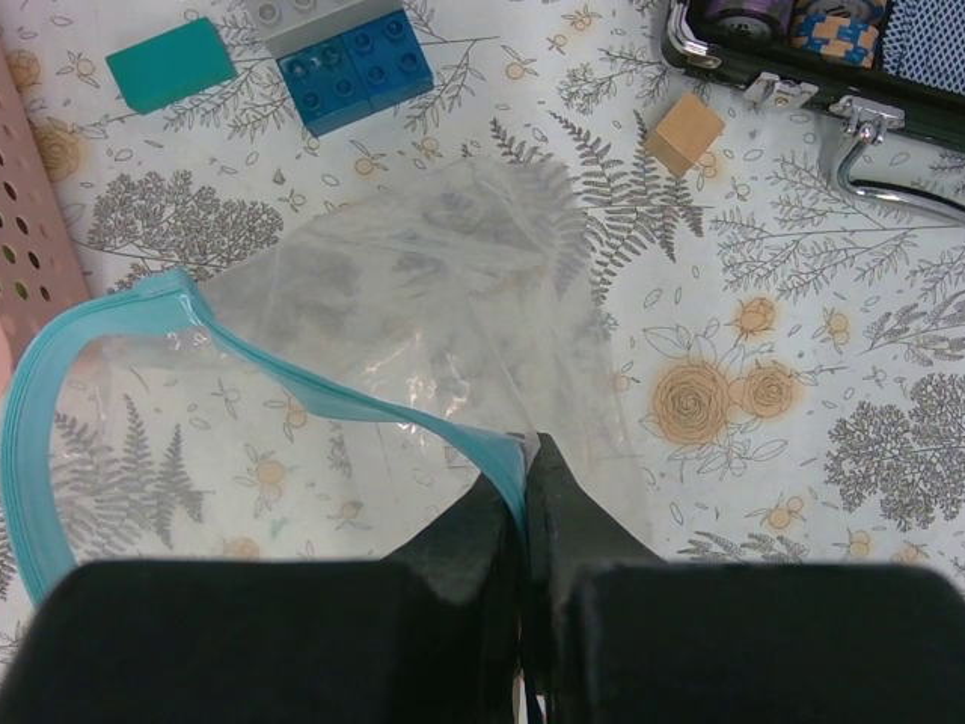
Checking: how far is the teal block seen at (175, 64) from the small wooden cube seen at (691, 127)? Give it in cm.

24.1 centimeters.

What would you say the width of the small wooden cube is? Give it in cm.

3.2 centimeters.

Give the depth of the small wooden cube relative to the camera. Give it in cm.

30.6 centimeters.

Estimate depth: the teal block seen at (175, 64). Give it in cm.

29.7 centimeters.

